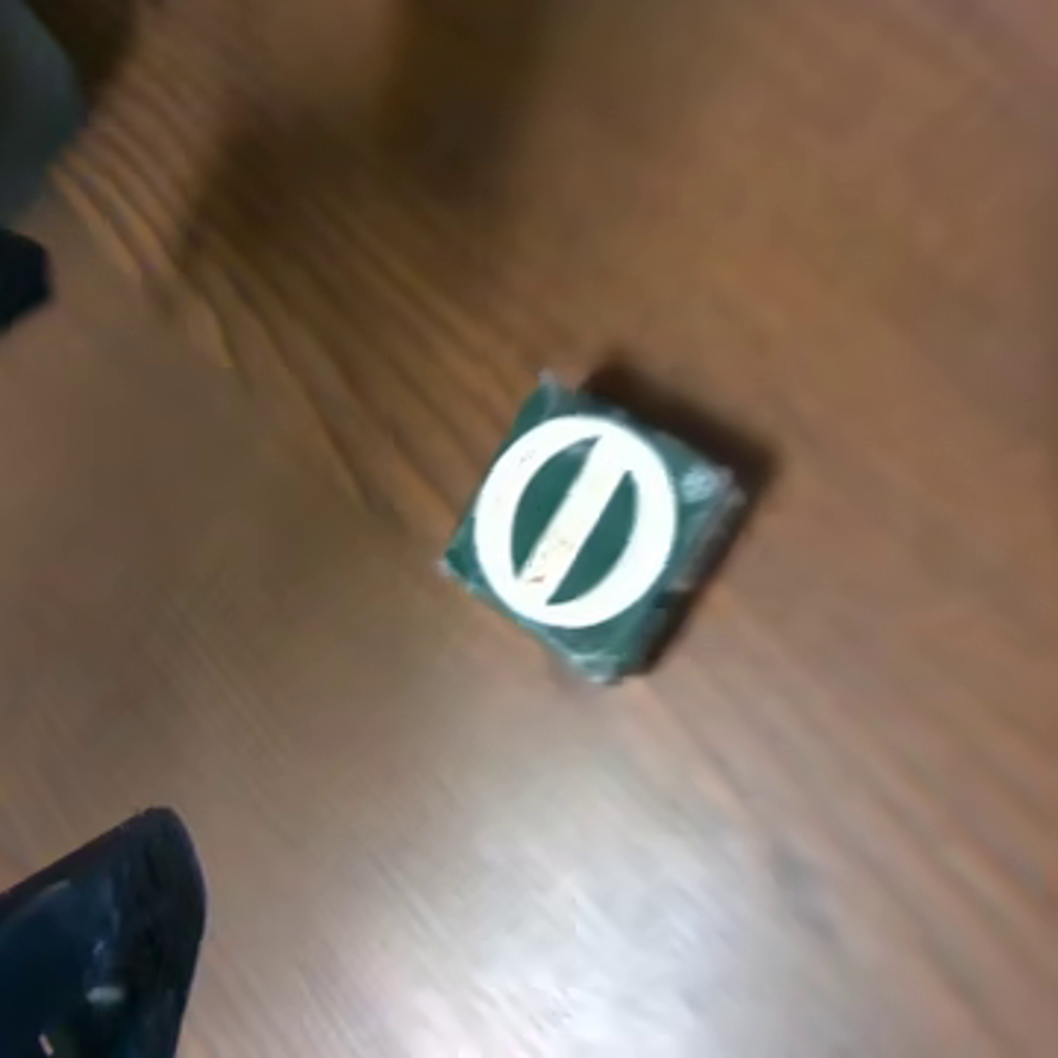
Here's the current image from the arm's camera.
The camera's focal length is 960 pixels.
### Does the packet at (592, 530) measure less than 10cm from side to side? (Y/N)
Y.

